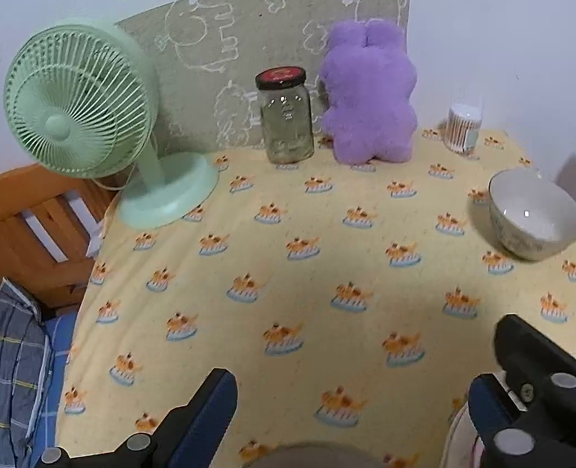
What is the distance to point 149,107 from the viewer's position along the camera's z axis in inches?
13.05

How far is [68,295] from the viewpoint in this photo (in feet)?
2.663

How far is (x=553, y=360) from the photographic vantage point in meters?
0.064

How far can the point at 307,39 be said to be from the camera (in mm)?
462

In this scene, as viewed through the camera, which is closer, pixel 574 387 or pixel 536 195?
pixel 574 387

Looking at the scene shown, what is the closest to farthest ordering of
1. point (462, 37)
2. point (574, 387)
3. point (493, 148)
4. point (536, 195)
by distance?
point (574, 387) → point (536, 195) → point (462, 37) → point (493, 148)

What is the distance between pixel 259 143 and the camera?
57.7cm

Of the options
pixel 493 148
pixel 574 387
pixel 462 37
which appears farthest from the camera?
pixel 493 148

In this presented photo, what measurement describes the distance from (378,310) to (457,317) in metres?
0.081

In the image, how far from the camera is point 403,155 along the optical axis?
473mm

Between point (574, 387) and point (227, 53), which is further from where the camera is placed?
point (227, 53)

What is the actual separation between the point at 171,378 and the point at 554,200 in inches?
18.94

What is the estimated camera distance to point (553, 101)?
0.494m

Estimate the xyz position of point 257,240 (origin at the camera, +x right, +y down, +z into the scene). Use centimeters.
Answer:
(-3.7, 0.8, 41.3)

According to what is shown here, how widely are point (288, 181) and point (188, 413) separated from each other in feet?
1.376

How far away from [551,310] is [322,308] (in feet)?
0.833

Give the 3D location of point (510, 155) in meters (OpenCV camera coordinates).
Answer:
(0.371, -0.149, 0.481)

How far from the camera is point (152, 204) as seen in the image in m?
0.475

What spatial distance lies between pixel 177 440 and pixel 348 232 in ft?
1.131

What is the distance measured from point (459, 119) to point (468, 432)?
447 mm

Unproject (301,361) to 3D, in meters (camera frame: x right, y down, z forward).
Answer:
(0.011, 0.117, 0.296)

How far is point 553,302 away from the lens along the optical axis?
28.4 cm

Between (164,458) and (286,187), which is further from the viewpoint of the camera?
(286,187)
